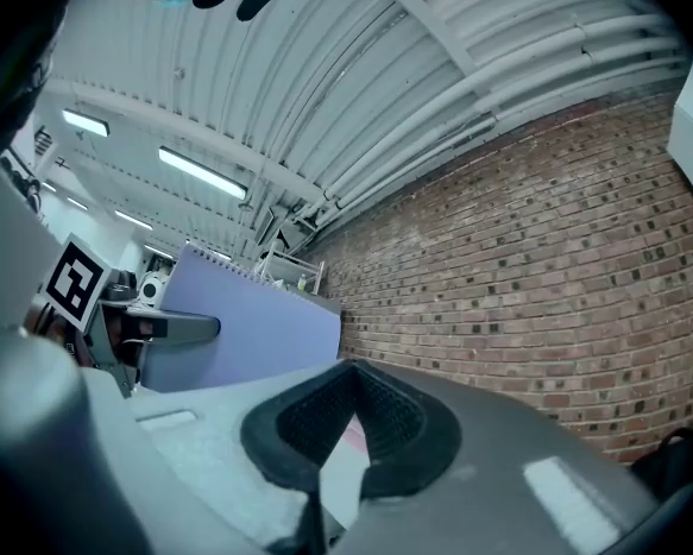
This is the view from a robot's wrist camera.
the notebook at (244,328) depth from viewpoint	0.20 m.
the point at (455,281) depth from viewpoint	0.84 m.
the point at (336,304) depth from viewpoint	1.45 m.
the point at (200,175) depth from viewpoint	1.57 m.
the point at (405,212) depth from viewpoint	1.31 m.
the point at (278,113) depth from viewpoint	1.24 m.
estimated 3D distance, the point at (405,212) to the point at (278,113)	1.47 m.
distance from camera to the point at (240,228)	3.22 m.
